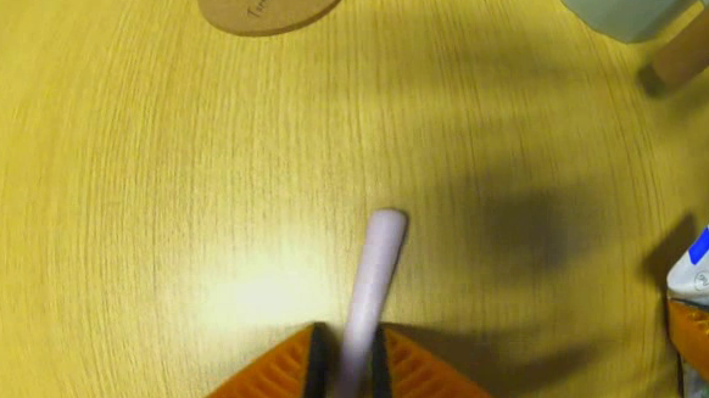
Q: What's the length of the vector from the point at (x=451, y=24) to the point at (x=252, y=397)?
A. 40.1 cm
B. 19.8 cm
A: B
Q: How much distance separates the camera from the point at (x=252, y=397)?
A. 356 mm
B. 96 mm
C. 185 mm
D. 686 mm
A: B
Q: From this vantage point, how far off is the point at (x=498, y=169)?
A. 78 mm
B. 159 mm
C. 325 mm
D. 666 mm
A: B
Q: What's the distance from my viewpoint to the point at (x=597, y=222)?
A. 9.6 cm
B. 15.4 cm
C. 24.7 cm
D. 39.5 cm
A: B
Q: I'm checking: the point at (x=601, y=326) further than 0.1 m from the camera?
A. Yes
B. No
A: A
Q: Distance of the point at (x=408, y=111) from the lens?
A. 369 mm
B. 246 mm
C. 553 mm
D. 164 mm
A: D
